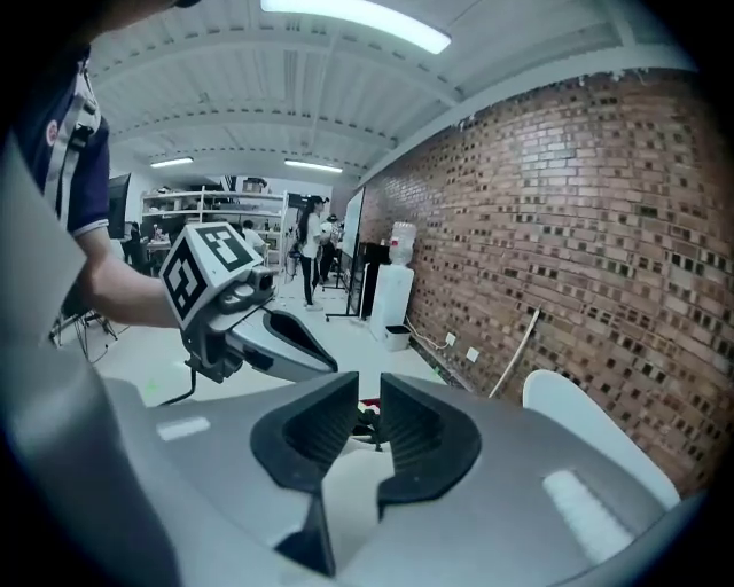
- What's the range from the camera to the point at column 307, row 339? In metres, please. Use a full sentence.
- The distance from the camera to the point at column 307, row 339 is 0.182 metres.
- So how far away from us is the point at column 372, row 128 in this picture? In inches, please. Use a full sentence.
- Along the camera's viewing axis, the point at column 372, row 128 is 86.6 inches out.
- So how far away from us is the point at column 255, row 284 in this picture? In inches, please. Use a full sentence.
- The distance from the camera to the point at column 255, row 284 is 6.1 inches.
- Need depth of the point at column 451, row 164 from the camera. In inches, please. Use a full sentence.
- Measured from the camera, the point at column 451, row 164 is 53.9 inches away.
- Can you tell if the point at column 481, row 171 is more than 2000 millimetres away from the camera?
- No
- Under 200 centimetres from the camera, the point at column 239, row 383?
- Yes
